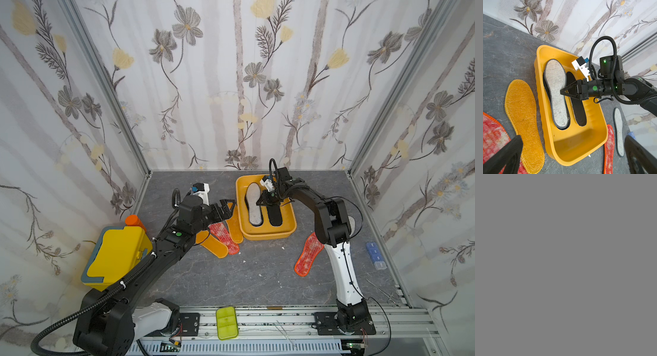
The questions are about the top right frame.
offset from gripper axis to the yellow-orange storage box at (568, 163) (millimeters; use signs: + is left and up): 14, -169
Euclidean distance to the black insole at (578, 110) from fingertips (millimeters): 309
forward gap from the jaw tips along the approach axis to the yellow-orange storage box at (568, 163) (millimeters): 66
